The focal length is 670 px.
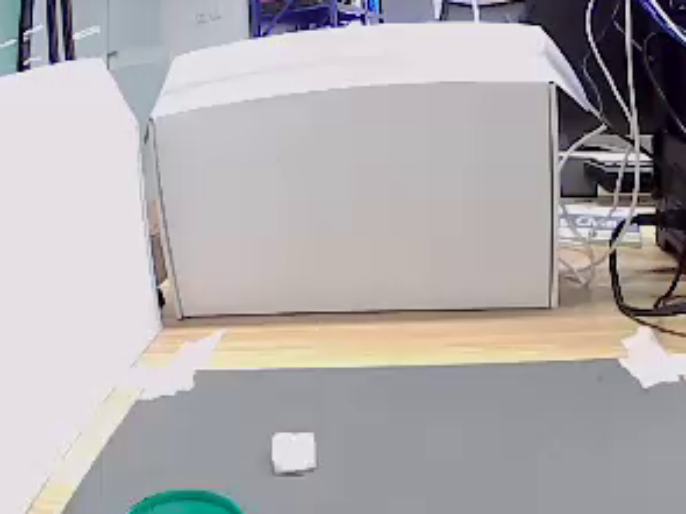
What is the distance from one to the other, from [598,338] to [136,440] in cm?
34.8

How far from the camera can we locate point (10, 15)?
2647mm

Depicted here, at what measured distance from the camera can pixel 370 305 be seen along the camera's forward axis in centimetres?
56.6

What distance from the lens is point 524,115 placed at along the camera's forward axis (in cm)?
48.1

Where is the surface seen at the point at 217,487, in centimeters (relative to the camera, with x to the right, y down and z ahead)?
(-7.5, 12.9, 35.3)

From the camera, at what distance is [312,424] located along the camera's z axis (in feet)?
1.344

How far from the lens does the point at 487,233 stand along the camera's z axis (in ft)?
1.708

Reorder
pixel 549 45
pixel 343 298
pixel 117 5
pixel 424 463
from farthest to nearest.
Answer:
pixel 117 5
pixel 343 298
pixel 549 45
pixel 424 463

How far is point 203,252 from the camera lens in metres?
0.578

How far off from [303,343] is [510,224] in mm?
189

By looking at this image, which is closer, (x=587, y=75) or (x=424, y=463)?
(x=424, y=463)

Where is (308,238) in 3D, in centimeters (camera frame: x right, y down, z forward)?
(-2.9, -1.6, 55.4)

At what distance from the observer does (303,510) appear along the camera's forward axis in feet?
1.069

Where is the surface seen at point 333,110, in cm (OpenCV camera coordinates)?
(-1.0, -11.7, 51.1)

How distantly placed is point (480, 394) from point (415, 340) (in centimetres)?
9.7

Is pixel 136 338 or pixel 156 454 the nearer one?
pixel 156 454

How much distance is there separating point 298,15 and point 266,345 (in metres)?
4.648

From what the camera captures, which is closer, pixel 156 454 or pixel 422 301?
pixel 156 454

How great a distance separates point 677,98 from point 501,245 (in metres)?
0.235

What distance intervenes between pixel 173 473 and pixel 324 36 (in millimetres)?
378

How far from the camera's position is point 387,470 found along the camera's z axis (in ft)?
1.156

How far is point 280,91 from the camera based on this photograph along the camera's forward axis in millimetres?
517

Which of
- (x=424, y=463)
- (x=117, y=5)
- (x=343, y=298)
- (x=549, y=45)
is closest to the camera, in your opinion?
(x=424, y=463)
